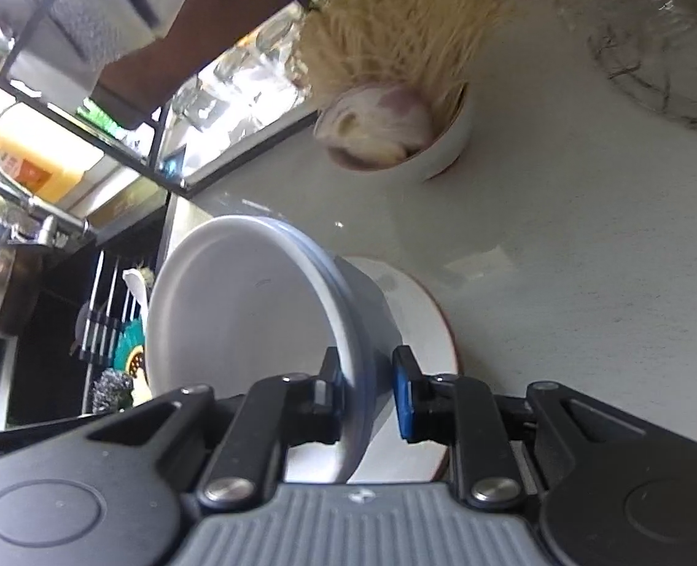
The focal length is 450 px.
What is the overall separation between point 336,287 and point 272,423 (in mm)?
60

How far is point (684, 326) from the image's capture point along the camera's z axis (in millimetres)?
204

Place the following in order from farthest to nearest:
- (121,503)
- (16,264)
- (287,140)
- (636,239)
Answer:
(16,264) → (287,140) → (636,239) → (121,503)

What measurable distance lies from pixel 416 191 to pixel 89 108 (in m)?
0.469

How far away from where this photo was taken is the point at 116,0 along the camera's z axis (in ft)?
0.970

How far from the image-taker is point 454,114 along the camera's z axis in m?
0.267

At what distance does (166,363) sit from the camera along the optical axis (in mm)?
187

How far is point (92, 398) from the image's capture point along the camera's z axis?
0.625m

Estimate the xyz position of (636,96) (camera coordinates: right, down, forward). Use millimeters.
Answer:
(203, -128, 253)

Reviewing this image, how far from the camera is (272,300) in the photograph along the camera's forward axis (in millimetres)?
190

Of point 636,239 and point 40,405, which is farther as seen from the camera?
point 40,405

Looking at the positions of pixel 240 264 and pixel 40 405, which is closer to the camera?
pixel 240 264

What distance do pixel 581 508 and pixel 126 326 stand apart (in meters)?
0.771

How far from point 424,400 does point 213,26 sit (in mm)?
446

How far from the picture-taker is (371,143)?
272 millimetres

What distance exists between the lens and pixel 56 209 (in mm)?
708

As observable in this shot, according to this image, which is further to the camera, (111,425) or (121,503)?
(111,425)

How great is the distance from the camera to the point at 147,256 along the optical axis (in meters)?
0.695

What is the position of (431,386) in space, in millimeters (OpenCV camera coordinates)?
(19, 25, 104)

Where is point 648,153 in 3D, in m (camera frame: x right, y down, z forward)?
(0.197, -0.081, 0.243)

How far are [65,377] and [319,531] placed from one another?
1141 mm

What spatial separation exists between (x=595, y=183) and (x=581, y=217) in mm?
26

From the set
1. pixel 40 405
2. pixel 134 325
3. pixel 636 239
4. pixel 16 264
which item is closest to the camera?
pixel 636 239
